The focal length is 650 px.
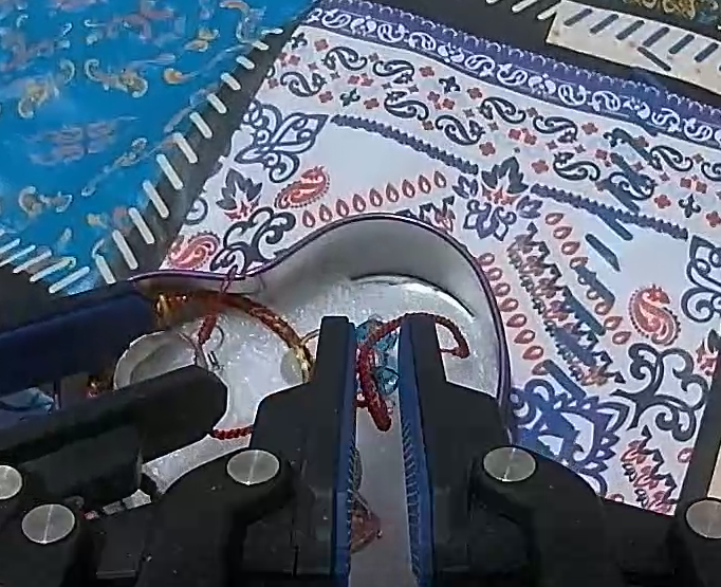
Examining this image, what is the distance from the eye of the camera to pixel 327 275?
0.157 metres

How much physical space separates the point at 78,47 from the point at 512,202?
0.195 meters

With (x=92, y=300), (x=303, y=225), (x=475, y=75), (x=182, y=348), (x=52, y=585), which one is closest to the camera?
(x=52, y=585)

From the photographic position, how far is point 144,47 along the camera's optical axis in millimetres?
257

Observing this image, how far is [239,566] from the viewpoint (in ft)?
0.236

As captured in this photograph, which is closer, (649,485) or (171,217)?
(649,485)

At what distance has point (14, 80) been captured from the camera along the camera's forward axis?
0.243 metres

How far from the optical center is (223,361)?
0.501ft

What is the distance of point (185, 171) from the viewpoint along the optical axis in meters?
0.205

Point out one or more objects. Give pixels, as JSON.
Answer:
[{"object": "red cord", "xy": [373, 399]}]

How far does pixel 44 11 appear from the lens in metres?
0.264

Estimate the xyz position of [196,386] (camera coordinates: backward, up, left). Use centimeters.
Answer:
(-12.1, -1.8, 3.1)

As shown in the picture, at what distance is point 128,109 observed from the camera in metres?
0.243

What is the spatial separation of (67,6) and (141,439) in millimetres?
239

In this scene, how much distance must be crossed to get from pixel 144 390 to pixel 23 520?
4.7cm

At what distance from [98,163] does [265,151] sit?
2.63 inches

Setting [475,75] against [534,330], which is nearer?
[534,330]

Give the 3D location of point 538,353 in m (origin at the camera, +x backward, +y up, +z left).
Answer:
(-0.168, -0.017, -0.047)
